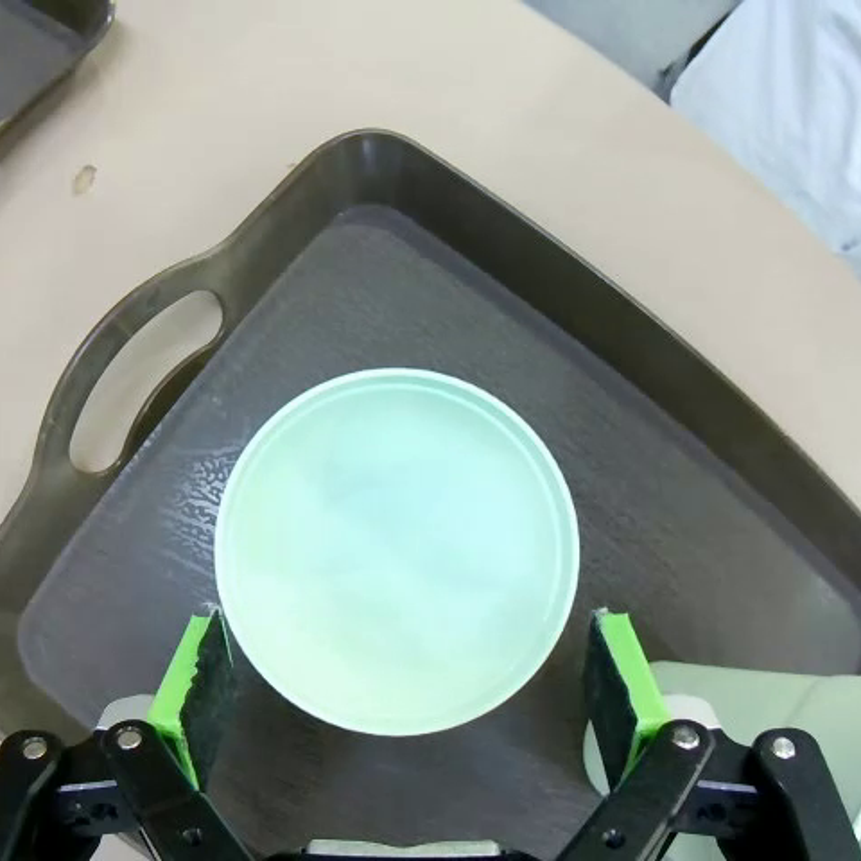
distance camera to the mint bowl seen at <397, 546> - 21.7 centimetres.
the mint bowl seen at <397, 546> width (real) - 11.2 centimetres.
